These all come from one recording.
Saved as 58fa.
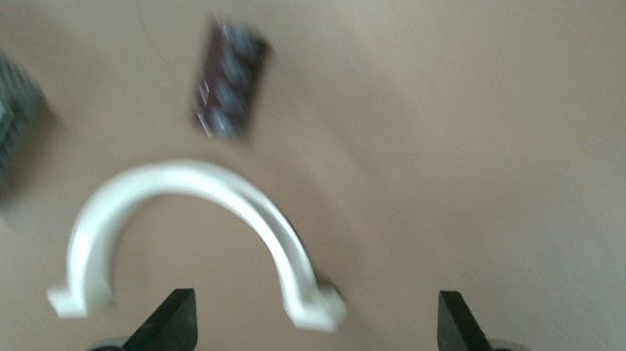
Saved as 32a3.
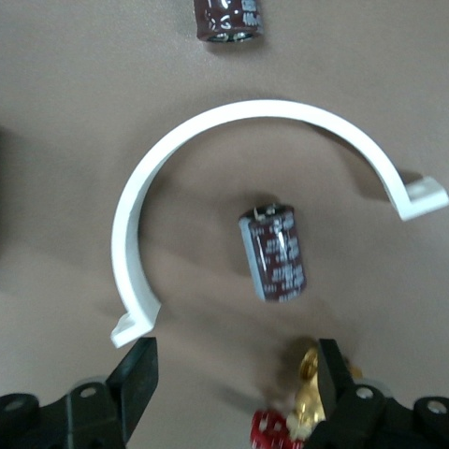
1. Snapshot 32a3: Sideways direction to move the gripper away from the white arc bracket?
left
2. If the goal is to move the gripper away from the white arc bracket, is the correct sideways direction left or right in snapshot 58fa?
right
